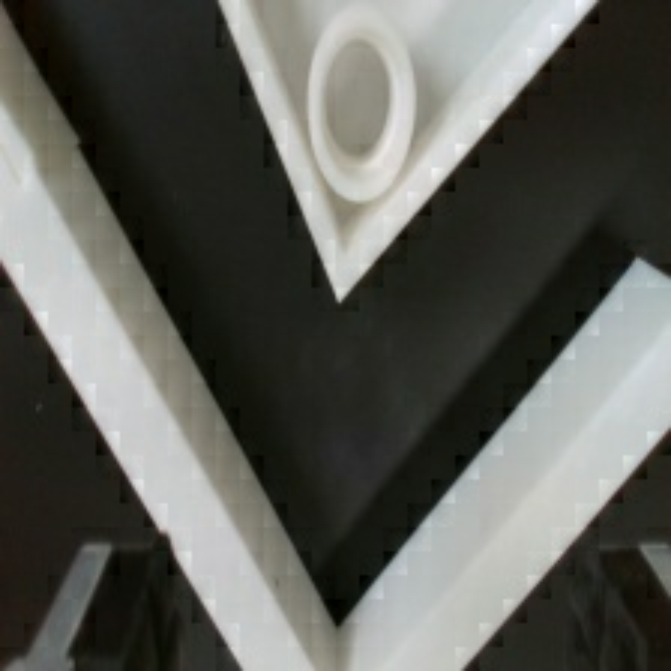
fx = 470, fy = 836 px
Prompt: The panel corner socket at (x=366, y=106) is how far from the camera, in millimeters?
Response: I'd estimate 168mm.

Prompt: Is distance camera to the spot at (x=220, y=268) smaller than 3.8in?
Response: No

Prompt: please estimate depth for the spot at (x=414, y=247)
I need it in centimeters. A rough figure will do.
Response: About 18cm.

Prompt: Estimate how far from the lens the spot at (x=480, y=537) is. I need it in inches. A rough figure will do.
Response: Roughly 7in.

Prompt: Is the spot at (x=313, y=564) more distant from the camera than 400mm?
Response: No

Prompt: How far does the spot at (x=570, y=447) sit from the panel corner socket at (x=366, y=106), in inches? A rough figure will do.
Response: Estimated: 4in.

